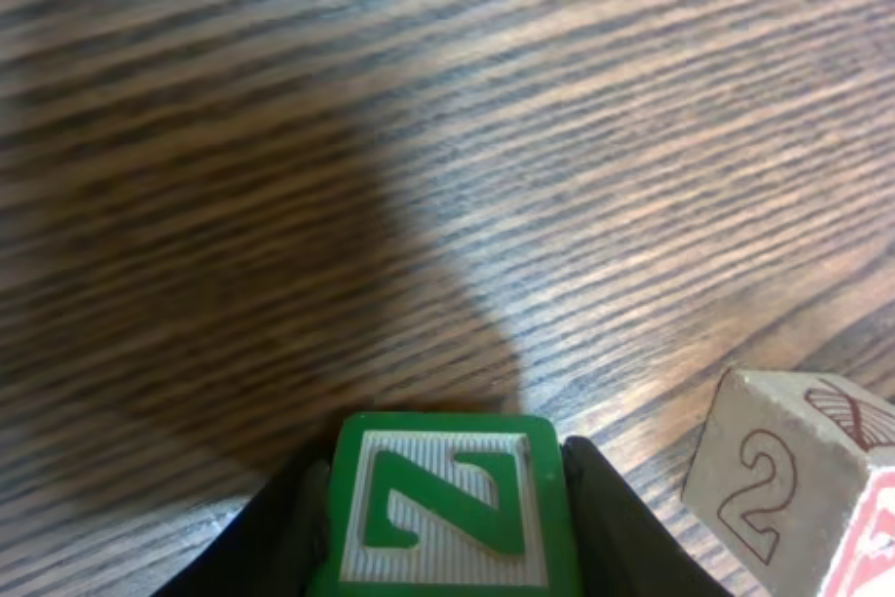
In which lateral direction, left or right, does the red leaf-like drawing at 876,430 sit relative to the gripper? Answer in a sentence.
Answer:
To reach the red leaf-like drawing at 876,430, the hand has to go right.
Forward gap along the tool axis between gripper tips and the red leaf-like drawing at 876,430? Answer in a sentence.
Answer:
Looking down the gripper's axis, the fingertips are behind the red leaf-like drawing at 876,430 by 10 millimeters.
